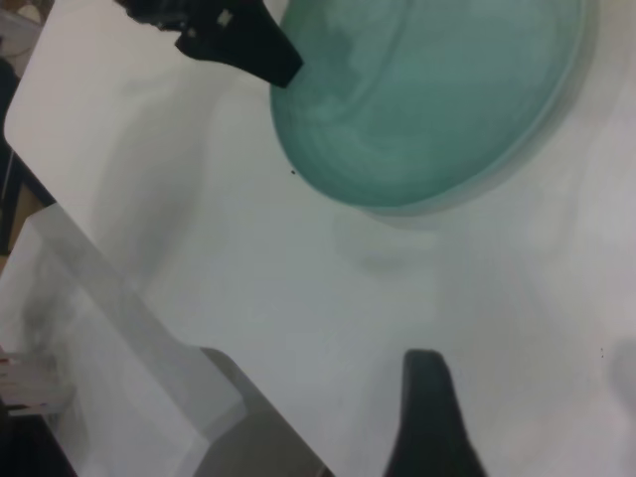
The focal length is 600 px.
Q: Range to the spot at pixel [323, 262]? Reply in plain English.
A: Relative to the camera, the spot at pixel [323, 262] sits at a depth of 15.3 in.
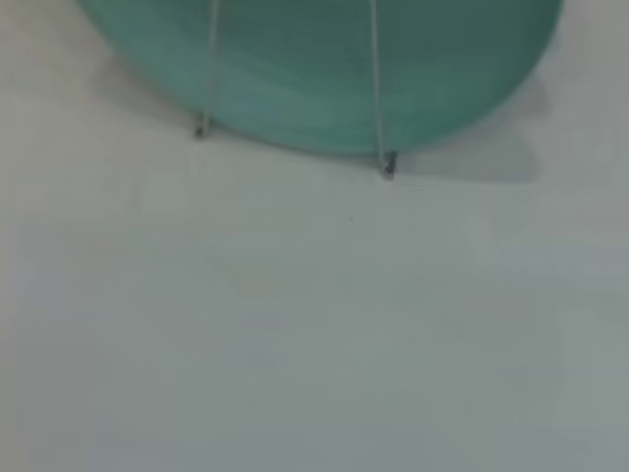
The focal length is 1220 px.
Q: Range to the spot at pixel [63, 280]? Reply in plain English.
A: Relative to the camera, the spot at pixel [63, 280] sits at a depth of 19.9 in.
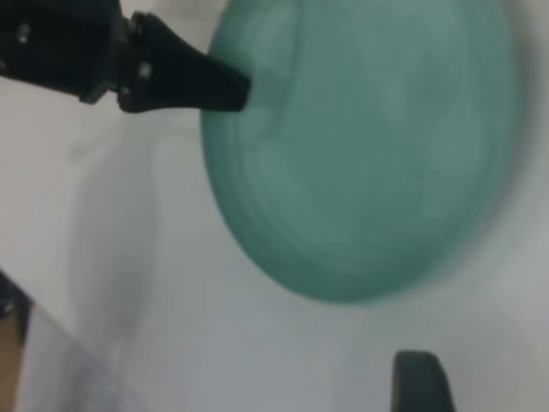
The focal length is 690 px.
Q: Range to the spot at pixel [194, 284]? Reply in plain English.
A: Relative to the camera, the spot at pixel [194, 284] sits at a depth of 18.8 in.
